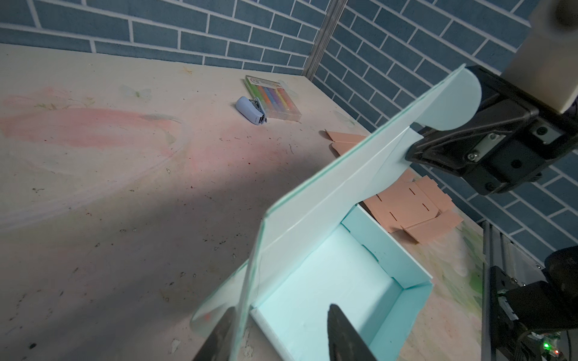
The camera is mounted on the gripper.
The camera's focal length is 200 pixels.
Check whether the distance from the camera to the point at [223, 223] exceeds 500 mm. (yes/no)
no
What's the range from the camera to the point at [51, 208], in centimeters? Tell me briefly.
In camera coordinates, the point at [51, 208] has a depth of 19 cm.
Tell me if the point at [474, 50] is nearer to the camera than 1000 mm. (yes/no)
yes
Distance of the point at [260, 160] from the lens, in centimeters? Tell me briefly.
The camera sees the point at [260, 160] at a depth of 35 cm.
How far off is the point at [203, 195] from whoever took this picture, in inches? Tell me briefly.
The estimated depth of the point at [203, 195] from the camera is 10 in.
